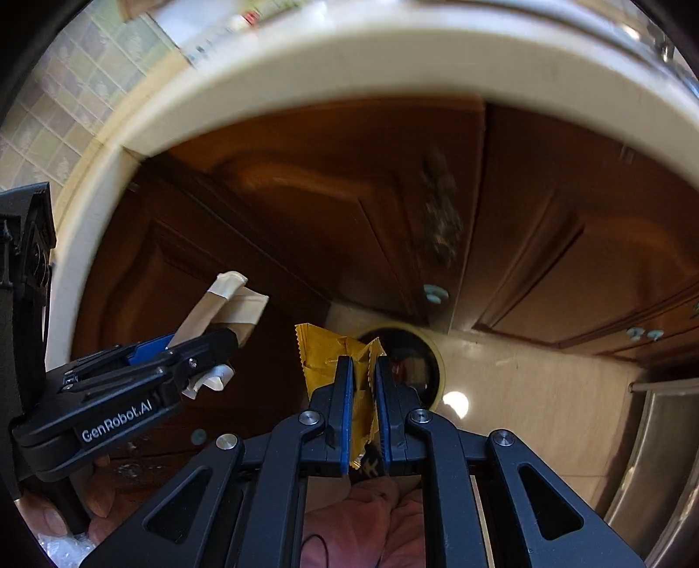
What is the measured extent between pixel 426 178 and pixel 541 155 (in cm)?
7.5

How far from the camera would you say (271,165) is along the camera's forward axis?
0.609 ft

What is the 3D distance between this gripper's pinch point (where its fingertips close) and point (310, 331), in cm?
4.2

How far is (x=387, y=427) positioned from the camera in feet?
0.26

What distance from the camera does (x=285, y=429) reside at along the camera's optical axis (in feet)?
0.23

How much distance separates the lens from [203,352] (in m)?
0.12

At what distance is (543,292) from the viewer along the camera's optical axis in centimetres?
30.3

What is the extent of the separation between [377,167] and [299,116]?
6.0cm

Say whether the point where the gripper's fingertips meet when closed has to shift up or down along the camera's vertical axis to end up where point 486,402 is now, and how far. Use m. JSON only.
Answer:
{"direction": "down", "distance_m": 0.261}

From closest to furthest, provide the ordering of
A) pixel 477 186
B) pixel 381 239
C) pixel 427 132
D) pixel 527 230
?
pixel 427 132
pixel 477 186
pixel 527 230
pixel 381 239

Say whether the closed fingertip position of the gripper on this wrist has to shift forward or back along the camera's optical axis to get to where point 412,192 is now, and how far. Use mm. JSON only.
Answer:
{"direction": "forward", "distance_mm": 45}

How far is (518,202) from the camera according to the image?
0.15m

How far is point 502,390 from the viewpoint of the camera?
671mm

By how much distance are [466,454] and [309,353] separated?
106mm

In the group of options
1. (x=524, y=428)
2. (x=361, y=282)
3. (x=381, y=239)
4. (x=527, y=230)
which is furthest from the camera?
(x=524, y=428)

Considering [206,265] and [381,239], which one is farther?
[206,265]

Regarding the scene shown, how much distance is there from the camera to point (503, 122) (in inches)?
3.69

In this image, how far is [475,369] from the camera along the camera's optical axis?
0.70 meters

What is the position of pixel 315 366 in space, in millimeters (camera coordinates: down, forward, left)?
(38, 149, 25)

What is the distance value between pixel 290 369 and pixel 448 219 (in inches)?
25.56

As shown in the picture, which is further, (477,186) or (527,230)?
(527,230)

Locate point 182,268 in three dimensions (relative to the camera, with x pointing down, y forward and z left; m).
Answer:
(-0.045, 0.325, 0.255)

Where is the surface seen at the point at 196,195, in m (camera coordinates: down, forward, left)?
(-0.131, 0.276, 0.206)

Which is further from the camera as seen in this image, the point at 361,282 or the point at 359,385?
the point at 361,282

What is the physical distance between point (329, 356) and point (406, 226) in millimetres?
138

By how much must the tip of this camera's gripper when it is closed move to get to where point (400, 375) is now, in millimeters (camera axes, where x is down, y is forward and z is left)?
(170, 577, -109)

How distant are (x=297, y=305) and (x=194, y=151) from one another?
0.51 metres
